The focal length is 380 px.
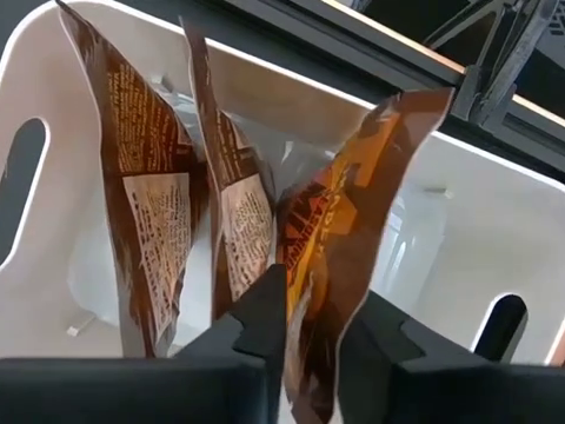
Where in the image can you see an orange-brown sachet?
[345, 224]

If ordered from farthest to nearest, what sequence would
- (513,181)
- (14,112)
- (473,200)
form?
(473,200)
(513,181)
(14,112)

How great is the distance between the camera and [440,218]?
8.01 inches

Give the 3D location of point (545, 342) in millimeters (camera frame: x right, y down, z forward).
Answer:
(91, 45, 134)

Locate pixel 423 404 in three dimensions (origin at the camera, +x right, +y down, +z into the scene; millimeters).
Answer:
(18, 24, 48)

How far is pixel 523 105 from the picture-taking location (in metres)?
0.184

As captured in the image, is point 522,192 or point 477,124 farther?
point 477,124

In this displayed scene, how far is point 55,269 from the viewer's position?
17.2cm

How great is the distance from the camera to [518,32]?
0.545 feet

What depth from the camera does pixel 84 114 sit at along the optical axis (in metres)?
0.150

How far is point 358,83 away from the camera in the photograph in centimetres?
19.1

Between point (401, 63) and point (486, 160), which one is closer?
point (486, 160)

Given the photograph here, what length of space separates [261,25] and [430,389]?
18.1cm

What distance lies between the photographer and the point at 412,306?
0.691ft

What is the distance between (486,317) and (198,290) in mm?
134

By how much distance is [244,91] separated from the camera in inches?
5.61

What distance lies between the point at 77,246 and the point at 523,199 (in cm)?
19.8

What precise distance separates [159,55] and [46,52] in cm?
3.4
